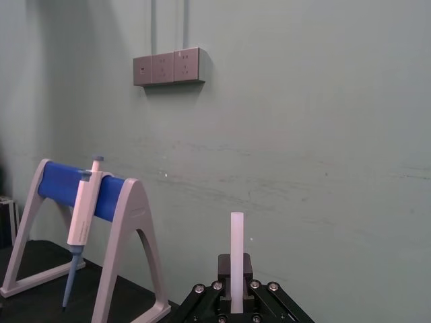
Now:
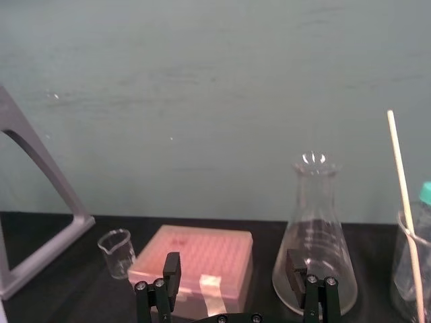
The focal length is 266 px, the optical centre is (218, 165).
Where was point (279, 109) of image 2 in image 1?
[366, 246]
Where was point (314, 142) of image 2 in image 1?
[402, 292]
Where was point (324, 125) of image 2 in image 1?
[417, 278]
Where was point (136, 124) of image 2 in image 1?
[223, 217]
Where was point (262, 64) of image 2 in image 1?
[356, 200]
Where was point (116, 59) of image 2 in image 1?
[223, 161]
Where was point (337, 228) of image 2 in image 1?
out of view
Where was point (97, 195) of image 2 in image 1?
[170, 265]
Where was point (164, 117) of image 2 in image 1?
[250, 218]
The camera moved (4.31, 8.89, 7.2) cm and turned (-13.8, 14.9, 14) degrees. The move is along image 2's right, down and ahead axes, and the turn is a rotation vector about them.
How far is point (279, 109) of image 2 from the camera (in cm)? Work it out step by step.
Match in image 1: (366, 246)
Lens distortion: small
Without the rotation = (366, 246) rotated by (13.8, -14.9, -14) degrees = (289, 150)
Shift in y = 150 - 109 = 41 px
Pixels from centre = 150 - 165 = -15 px
Depth = (focal length * move down - pixels from centre * move ahead) / shift = (266 * 8.89 - (-15) * 7.2) / 41 = (2364.74 - (-108)) / 41 = 2472.74 / 41 = 60.3 cm
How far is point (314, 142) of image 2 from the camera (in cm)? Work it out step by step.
Match in image 1: (402, 292)
Lens distortion: small
Without the rotation = (402, 292) rotated by (13.8, -14.9, -14) degrees = (320, 179)
Shift in y = 179 - 142 = 37 px
Pixels from centre = 179 - 165 = 14 px
Depth = (focal length * move down - pixels from centre * move ahead) / shift = (266 * 8.89 - 14 * 7.2) / 37 = (2364.74 - 100.8) / 37 = 2263.94 / 37 = 61.2 cm
